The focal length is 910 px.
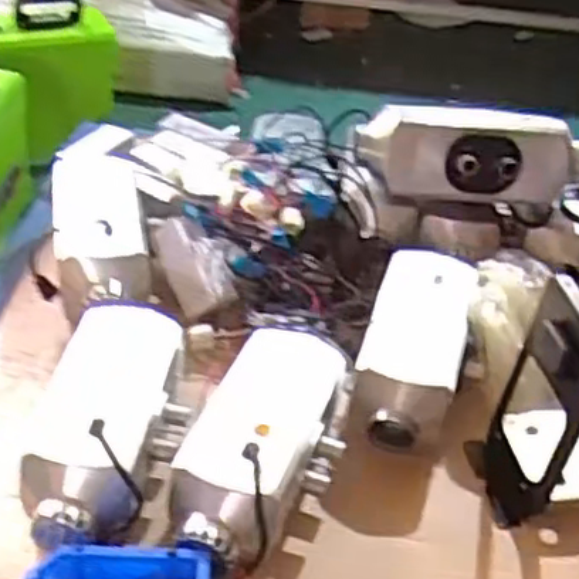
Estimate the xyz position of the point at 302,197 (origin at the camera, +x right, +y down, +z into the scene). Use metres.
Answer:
(0.019, -0.130, 1.307)

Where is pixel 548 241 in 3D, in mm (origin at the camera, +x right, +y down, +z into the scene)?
(379, -69, 1344)

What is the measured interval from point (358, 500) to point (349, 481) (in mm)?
25

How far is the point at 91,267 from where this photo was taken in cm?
114.7

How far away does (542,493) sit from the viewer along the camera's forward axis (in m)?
1.025

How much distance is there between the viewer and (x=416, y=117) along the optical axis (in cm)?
126.2

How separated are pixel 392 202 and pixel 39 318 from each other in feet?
1.705

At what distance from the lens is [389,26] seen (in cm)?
238.0

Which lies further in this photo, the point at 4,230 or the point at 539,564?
the point at 4,230

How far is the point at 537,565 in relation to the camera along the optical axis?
1.002 meters

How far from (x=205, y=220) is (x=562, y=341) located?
0.511m

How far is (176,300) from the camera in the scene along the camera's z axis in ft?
4.127

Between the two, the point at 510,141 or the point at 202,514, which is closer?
the point at 202,514

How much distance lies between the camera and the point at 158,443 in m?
0.975

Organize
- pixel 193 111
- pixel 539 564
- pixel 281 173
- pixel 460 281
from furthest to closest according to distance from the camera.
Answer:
pixel 193 111 > pixel 281 173 > pixel 460 281 > pixel 539 564

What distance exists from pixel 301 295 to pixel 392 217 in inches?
8.06

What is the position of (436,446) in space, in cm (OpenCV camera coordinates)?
(17.9, 19.2, 110.6)

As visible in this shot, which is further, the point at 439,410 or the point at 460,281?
the point at 460,281

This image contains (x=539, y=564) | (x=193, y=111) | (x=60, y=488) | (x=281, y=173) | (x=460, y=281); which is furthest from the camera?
(x=193, y=111)

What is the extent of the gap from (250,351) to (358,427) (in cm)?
17.8

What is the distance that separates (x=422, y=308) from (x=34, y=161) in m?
0.777

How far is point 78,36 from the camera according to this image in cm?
153.7

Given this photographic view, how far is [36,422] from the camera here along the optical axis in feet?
3.381
